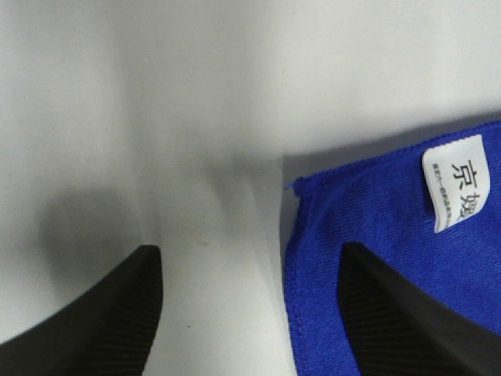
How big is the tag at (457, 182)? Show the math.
Physical span ~ 2.9 cm
Endpoints: (450, 142), (465, 218)
Apparent span = sqrt((465 - 450)**2 + (218 - 142)**2) = 77 px
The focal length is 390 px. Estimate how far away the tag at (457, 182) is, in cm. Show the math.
Distance from the camera = focal length * physical span / apparent span = 390 * 2.9 / 77 = 14.7 cm
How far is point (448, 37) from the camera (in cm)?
14.3
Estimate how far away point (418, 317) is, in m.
0.077
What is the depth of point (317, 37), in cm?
13.1
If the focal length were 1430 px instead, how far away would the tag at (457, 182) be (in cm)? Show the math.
Distance from the camera = focal length * physical span / apparent span = 1430 * 2.9 / 77 = 53.9 cm
